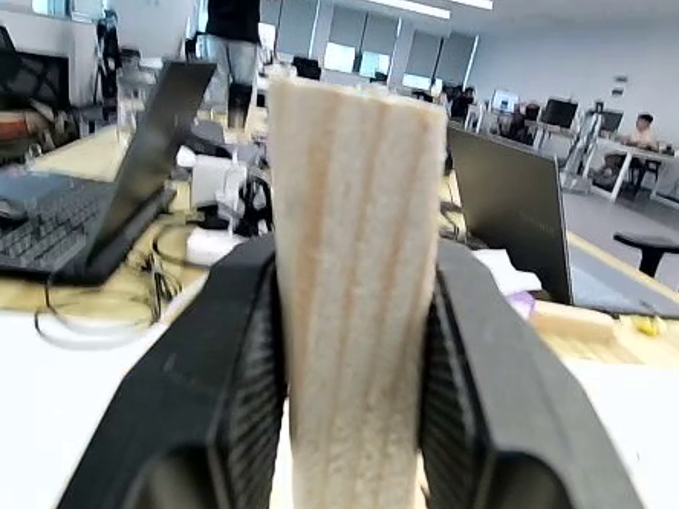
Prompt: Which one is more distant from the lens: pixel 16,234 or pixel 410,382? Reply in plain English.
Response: Between pixel 410,382 and pixel 16,234, the one that lies farther from the camera is pixel 16,234.

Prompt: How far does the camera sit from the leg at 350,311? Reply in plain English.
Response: Relative to the camera, the leg at 350,311 sits at a depth of 2.9 inches.

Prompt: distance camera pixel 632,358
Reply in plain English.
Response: From the lens, pixel 632,358 is about 23.6 inches away.

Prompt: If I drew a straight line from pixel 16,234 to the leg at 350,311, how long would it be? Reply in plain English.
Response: Taking depth into account, pixel 16,234 and the leg at 350,311 are 24.3 inches apart.

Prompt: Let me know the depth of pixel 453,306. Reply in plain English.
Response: Along the camera's viewing axis, pixel 453,306 is 2.8 inches out.

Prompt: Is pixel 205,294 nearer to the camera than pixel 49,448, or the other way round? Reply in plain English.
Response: When pixel 49,448 and pixel 205,294 are compared by distance to the camera, the closer is pixel 205,294.

